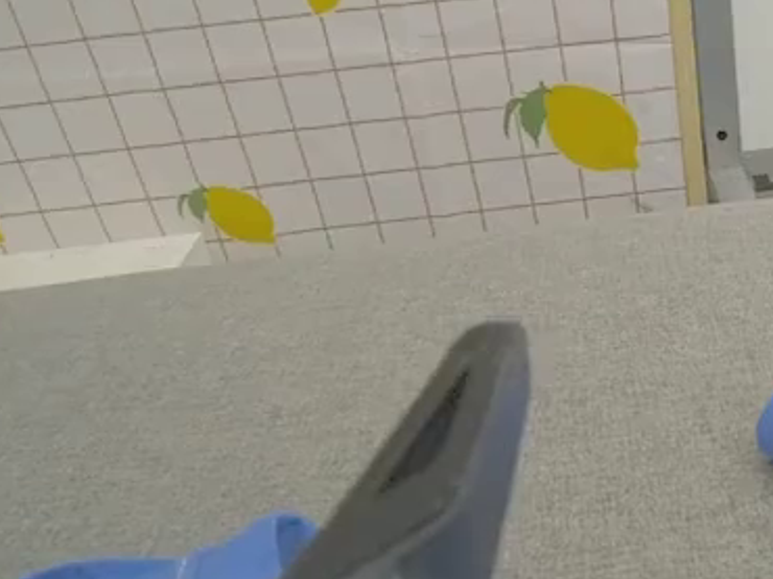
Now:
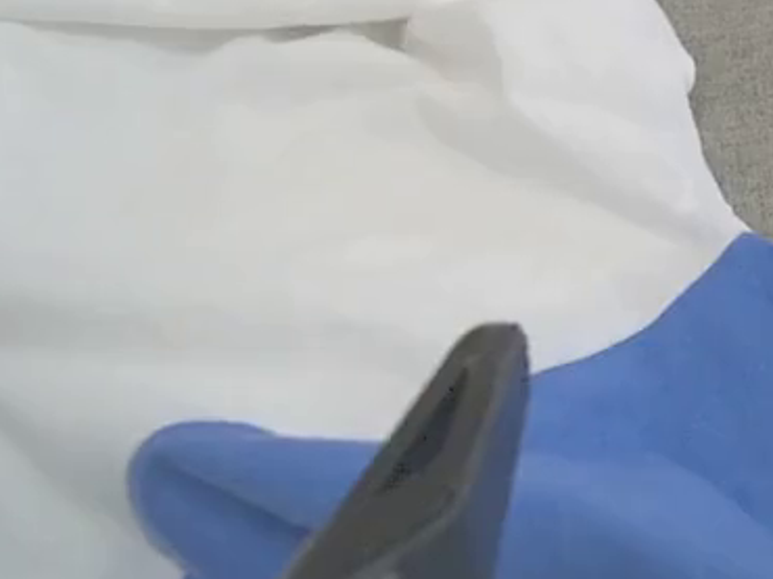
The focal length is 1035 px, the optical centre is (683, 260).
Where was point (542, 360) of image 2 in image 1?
out of view
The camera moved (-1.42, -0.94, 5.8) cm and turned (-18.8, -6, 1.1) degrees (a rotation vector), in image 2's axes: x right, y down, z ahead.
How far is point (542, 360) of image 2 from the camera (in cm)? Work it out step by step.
Same point in image 1: out of view, so can't triangulate
Estimated depth: about 19.8 cm
